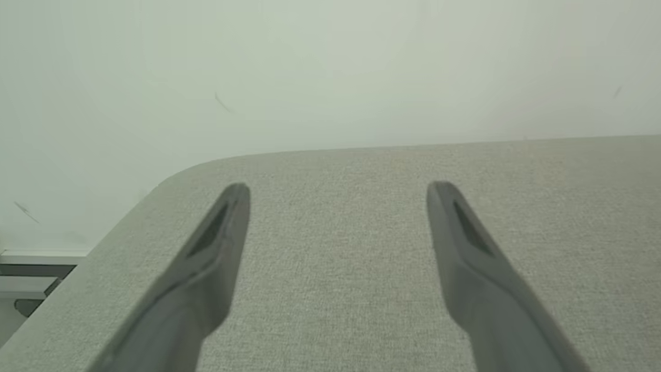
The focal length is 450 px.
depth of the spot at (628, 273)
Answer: 285 millimeters
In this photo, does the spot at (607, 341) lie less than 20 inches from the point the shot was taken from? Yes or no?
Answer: yes
